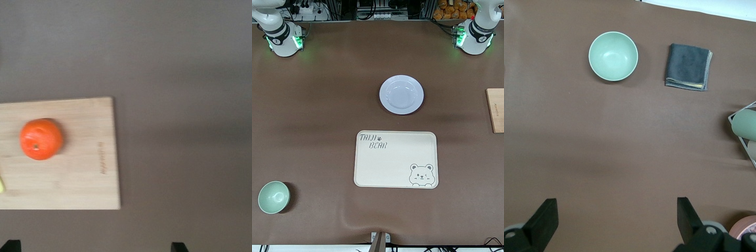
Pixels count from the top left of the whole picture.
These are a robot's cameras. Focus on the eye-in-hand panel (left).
With the gripper opened to 30 mm, will the orange at pixel (x=41, y=139) fit between the fingers? no
Camera-to-orange at pixel (x=41, y=139) range (millimetres)? Roughly is fine. 440 mm
What's the spatial distance between the orange at pixel (x=41, y=139) and the wooden cutting board at pixel (x=77, y=176) (millimetres)? Roughly is fine. 124 mm
